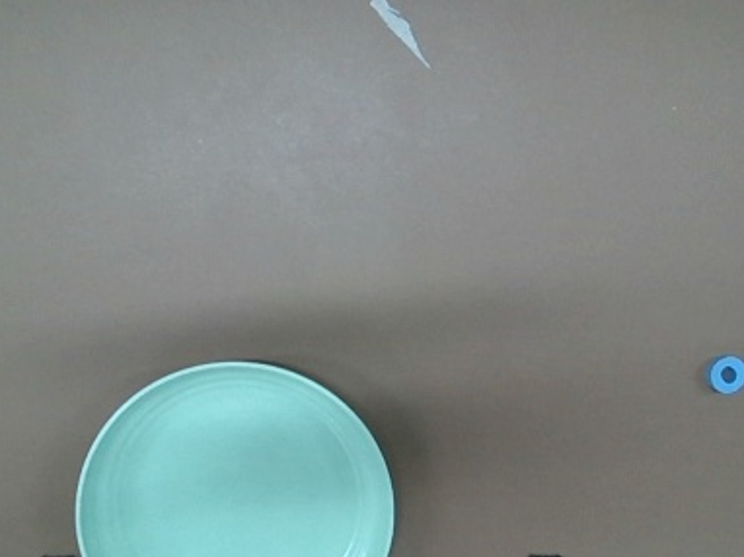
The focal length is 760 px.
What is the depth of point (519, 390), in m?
0.497
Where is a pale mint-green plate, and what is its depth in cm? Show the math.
Location: (236, 507)
Opposite edges: (76, 513), (392, 513)
Span in the image = 392 − 76 = 316 px
Actual span ≈ 19.8 cm
Depth = focal length × actual span ÷ span in the image = 760 × 19.8 ÷ 316 = 47.6 cm
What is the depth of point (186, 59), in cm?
46.8
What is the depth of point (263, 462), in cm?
49.0
